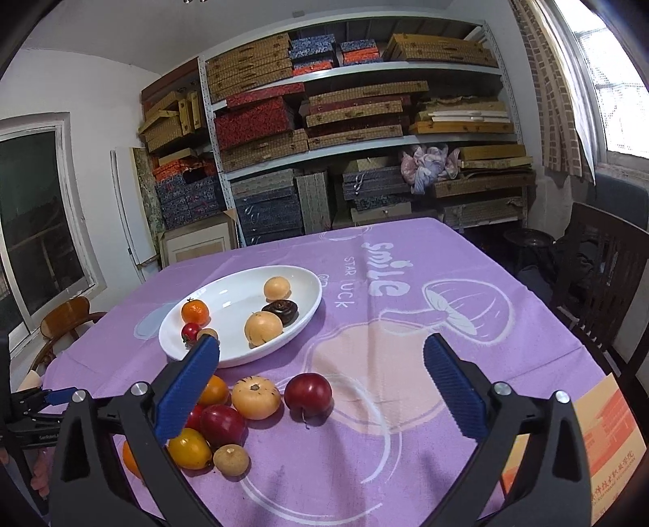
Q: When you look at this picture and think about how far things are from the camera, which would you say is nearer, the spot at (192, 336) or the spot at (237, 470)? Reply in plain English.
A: The spot at (237, 470), by the look of it.
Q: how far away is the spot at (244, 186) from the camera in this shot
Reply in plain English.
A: Approximately 1.41 metres.
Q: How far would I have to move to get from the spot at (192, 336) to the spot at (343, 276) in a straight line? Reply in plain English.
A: I'd say 0.27 metres.
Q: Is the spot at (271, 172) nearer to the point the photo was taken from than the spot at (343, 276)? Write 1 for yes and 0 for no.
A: 0
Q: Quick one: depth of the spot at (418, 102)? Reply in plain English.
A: The depth is 1.20 metres.
